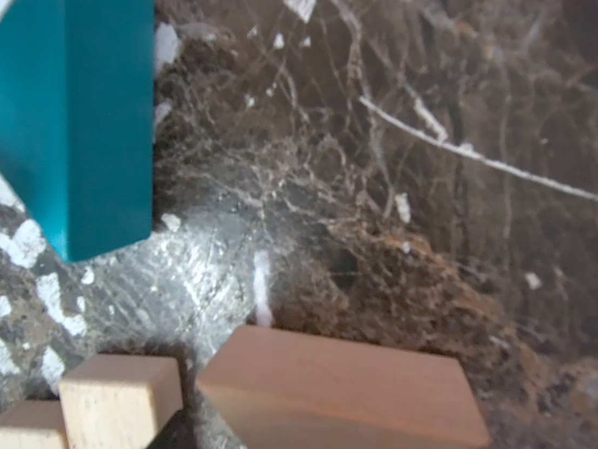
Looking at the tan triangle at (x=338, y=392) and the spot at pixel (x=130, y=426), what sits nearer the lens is the tan triangle at (x=338, y=392).
